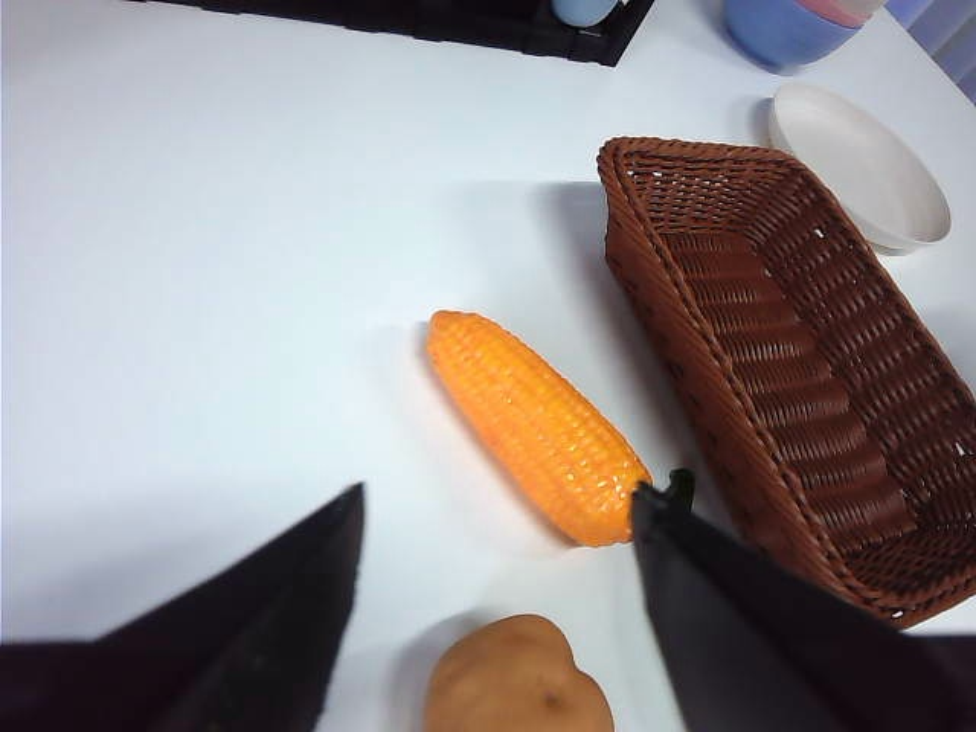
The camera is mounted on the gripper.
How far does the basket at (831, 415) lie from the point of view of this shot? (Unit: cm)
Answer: 41.8
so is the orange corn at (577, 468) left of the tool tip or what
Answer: No
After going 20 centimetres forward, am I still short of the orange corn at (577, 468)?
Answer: No
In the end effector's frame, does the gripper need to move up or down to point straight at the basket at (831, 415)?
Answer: down
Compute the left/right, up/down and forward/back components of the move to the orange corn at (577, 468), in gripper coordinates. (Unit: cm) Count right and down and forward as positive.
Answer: (3.3, 7.2, 14.6)
